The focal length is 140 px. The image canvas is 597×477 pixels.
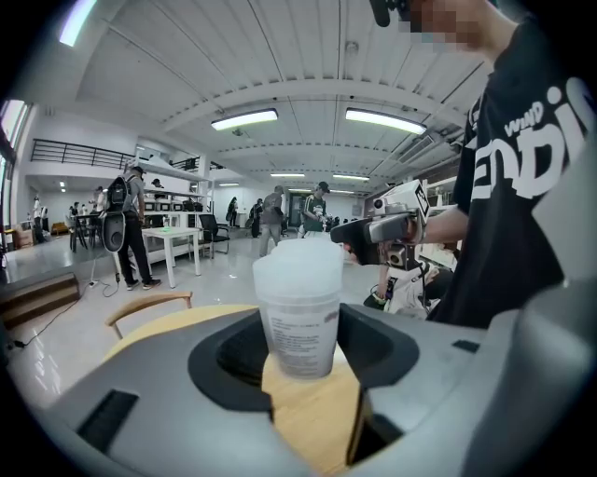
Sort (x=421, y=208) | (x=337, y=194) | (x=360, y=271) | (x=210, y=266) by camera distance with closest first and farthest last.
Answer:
(x=421, y=208)
(x=210, y=266)
(x=360, y=271)
(x=337, y=194)

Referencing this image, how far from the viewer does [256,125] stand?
2.384 m

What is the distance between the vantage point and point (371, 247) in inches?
9.40

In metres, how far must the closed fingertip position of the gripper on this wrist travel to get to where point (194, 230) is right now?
2.400

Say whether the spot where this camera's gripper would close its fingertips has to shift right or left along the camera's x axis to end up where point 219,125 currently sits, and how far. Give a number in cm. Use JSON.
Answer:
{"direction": "left", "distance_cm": 137.1}

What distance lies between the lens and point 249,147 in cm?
338.3

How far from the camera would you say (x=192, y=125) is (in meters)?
2.034

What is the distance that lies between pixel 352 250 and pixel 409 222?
10.9 cm

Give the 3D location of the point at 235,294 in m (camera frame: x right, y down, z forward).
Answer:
(-0.855, 0.749, 1.659)

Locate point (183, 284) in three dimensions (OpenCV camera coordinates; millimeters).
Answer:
(-1689, 678, 1614)

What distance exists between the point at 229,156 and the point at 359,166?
4.120 meters

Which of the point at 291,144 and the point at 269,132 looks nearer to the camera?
the point at 269,132

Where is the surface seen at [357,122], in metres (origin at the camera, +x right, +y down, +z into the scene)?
(1.043, -2.137, 2.076)

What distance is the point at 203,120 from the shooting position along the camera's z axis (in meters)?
1.979

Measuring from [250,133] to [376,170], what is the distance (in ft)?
13.406

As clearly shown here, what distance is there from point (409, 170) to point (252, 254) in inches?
212.59

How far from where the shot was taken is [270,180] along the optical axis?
208.77 inches

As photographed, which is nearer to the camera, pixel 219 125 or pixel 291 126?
pixel 219 125

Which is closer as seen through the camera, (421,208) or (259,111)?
(421,208)

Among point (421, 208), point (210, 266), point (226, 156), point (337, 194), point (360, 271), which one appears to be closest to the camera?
point (421, 208)

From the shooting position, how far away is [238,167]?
14.986 feet

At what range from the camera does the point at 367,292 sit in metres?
2.004

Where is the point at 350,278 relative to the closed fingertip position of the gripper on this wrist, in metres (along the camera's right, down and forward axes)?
(0.918, 0.720, 2.425)

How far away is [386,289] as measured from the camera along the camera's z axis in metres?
1.028

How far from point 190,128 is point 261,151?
1911 millimetres

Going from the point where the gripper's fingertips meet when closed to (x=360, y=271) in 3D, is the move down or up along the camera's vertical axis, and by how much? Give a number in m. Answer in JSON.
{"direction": "down", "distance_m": 0.694}

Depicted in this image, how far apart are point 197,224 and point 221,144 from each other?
7.307 feet
